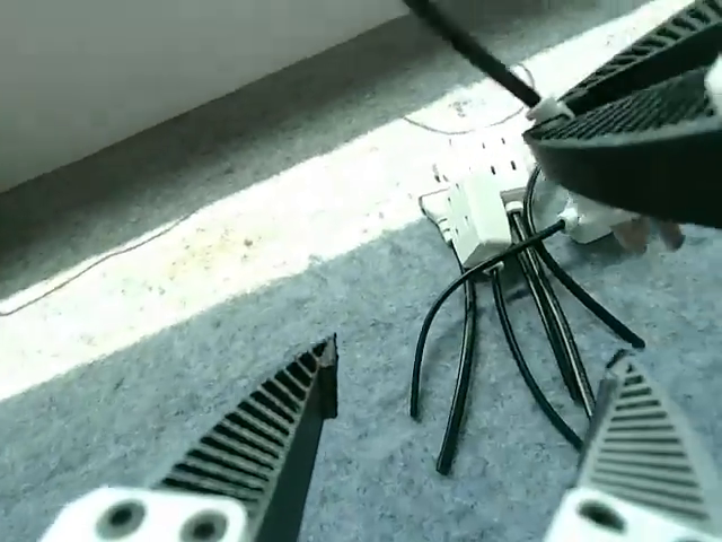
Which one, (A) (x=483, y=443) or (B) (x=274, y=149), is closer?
(A) (x=483, y=443)

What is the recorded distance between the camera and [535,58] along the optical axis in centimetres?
37.6

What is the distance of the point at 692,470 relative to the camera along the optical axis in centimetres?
7.9

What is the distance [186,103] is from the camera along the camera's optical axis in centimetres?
44.9

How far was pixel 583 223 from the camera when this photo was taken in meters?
0.256

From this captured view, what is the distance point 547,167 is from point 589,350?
0.450 ft

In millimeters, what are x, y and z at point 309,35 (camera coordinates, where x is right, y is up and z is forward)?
(-45, 207, 449)

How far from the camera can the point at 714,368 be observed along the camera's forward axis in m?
0.219

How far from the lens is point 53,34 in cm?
37.9

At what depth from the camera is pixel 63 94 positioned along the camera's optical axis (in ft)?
1.343

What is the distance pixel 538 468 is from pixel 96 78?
421 millimetres

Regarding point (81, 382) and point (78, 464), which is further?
point (81, 382)

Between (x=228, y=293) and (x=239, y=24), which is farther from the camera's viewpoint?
(x=239, y=24)

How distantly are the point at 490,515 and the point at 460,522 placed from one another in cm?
1.2

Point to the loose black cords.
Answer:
(509, 329)

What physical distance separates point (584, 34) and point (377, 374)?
303 millimetres

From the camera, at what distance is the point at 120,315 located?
321 millimetres

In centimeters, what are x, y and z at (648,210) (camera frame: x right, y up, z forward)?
(5.9, 1.2, 10.5)
